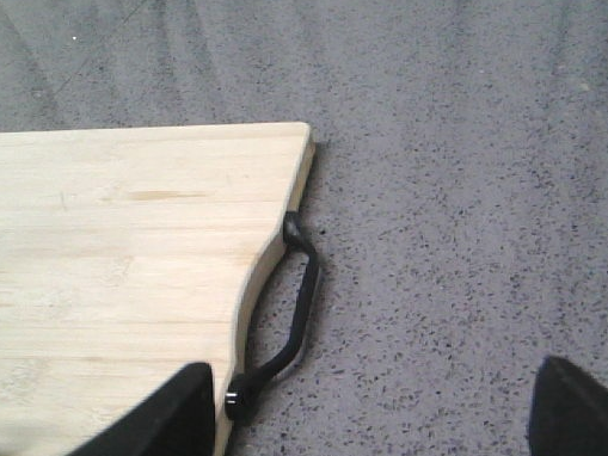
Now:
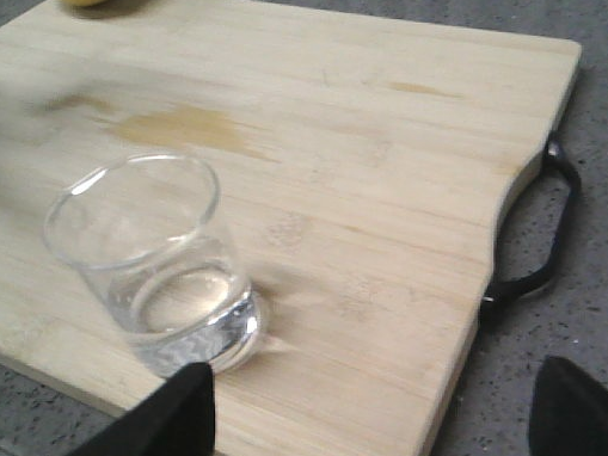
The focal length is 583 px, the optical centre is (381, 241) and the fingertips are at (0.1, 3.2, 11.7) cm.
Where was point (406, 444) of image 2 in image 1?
out of view
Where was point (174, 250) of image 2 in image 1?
out of view
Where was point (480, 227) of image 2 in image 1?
[222, 323]
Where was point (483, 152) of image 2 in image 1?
[223, 246]
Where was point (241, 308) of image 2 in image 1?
out of view
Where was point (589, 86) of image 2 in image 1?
[326, 159]
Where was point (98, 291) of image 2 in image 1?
out of view
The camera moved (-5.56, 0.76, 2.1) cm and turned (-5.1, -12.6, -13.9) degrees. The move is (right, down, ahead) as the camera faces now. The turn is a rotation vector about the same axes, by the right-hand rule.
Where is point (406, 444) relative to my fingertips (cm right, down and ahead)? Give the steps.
In image 1: out of view, so can't triangulate
Depth: about 17.3 cm
Right of the camera = (x - centre x) * depth / focal length = (406 - 381) * 17.3 / 583 = 0.7 cm
Down from the camera = (y - centre y) * depth / focal length = (444 - 241) * 17.3 / 583 = 6.0 cm
Offset = (right, down, depth) - fingertips = (0.7, 6.0, 17.3) - (0.1, 3.2, 11.7) = (0.6, 2.8, 5.6) cm
If I closed now, would that point be between the fingertips? no
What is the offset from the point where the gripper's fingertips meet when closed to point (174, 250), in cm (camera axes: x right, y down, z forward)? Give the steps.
In image 1: out of view, so can't triangulate
Depth: about 17.7 cm
Right of the camera = (x - centre x) * depth / focal length = (174 - 381) * 17.7 / 583 = -6.3 cm
Down from the camera = (y - centre y) * depth / focal length = (250 - 241) * 17.7 / 583 = 0.3 cm
Offset = (right, down, depth) - fingertips = (-6.3, 0.3, 17.7) - (0.1, 3.2, 11.7) = (-6.4, -2.9, 6.0) cm
If I closed now, would that point be between the fingertips? no
